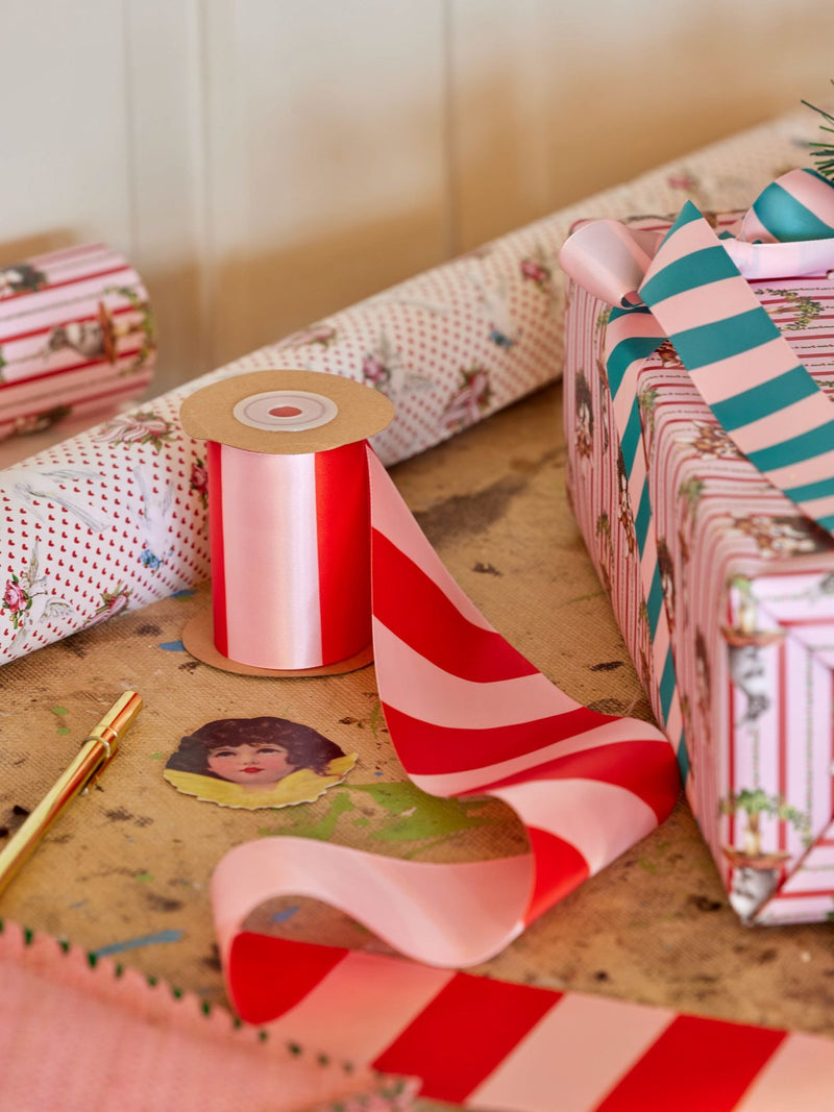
Measure the paper cutout of woman's face located at (256,762) for me, longest side. Use a full sentence. At its longest, the paper cutout of woman's face located at (256,762) measures roughly 5.6 centimeters.
Work out how far the paper cutout of woman's face located at (256,762) is from the camera's viewpoint. Use a full sentence. The paper cutout of woman's face located at (256,762) lies at roughly 58.3 centimeters from the camera.
